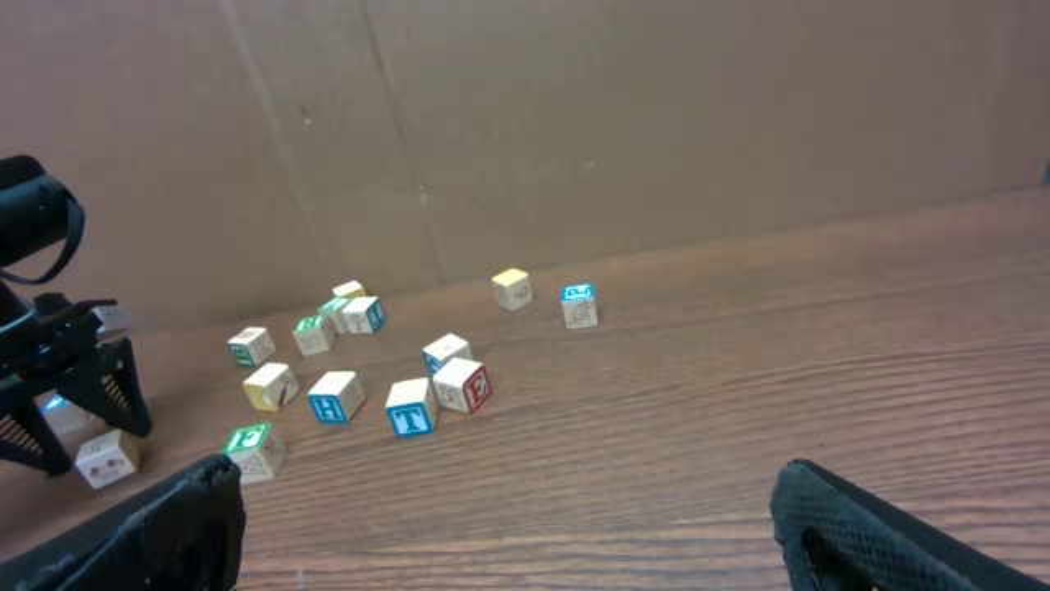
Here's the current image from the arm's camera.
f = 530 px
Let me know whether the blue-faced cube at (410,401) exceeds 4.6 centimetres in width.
No
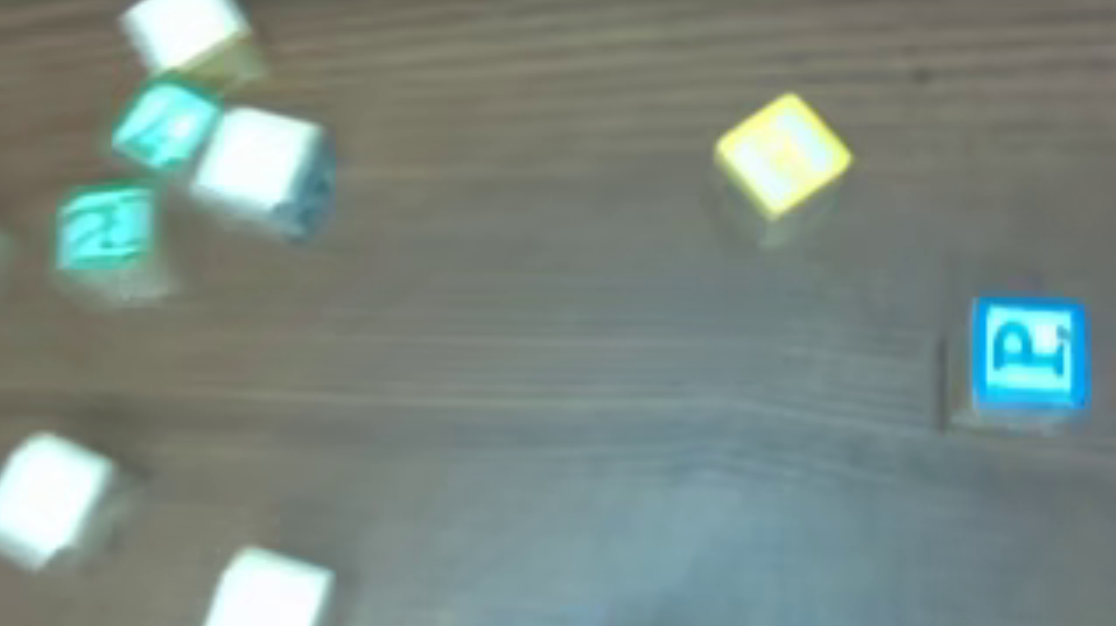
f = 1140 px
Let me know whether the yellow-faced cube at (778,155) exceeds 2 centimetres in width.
Yes
